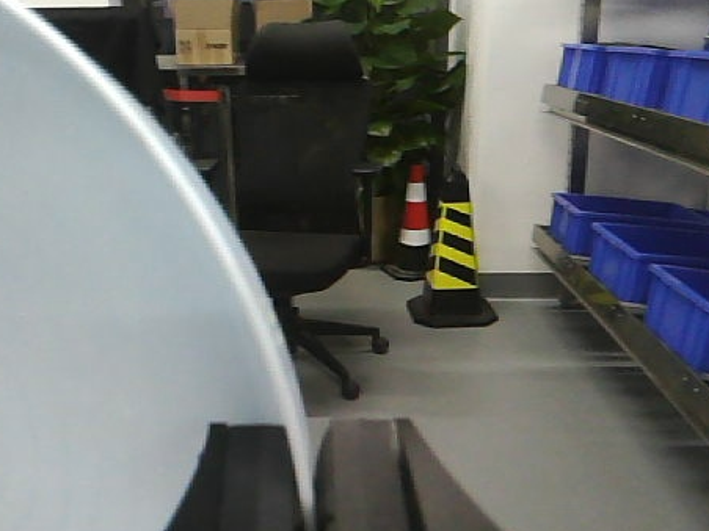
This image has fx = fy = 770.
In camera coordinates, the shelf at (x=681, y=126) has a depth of 1.8 m.
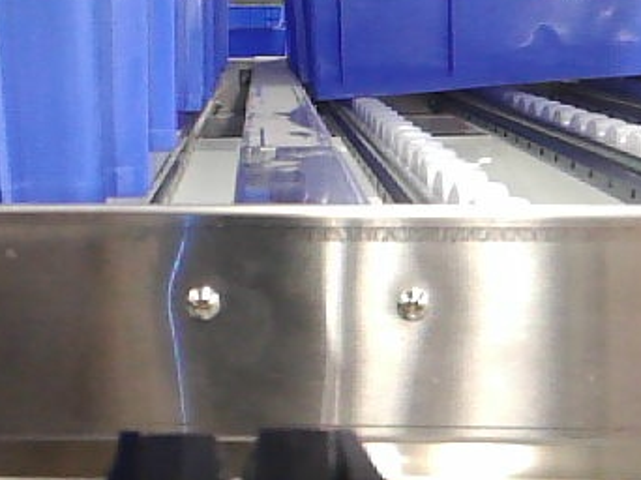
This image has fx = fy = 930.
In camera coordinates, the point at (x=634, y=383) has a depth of 0.3 m.
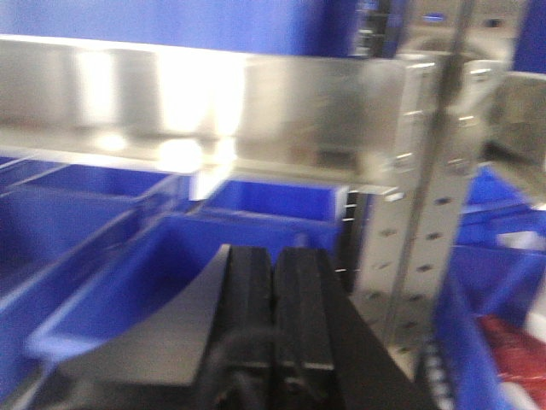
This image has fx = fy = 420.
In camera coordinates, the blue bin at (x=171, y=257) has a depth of 1.0 m.
